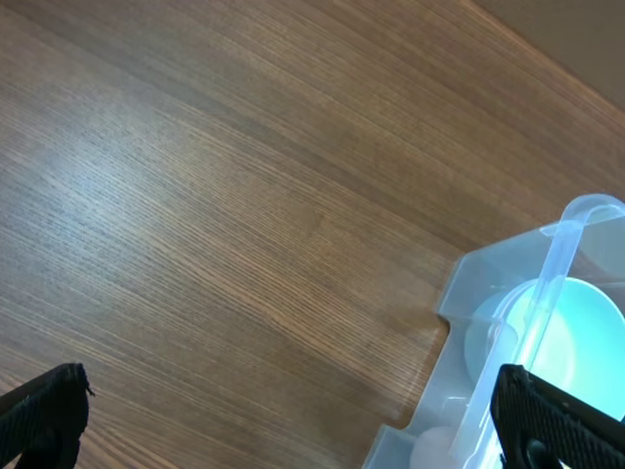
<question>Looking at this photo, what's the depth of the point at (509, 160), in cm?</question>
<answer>That's 41.5 cm.</answer>
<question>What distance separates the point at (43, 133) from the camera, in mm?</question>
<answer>Roughly 311 mm from the viewpoint.</answer>
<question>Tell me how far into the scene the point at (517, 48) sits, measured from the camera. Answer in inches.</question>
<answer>17.3 in from the camera.</answer>
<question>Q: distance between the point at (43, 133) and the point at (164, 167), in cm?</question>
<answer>Approximately 9.3 cm.</answer>
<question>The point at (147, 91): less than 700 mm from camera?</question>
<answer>Yep.</answer>
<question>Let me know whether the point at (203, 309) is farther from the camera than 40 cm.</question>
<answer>Nope.</answer>
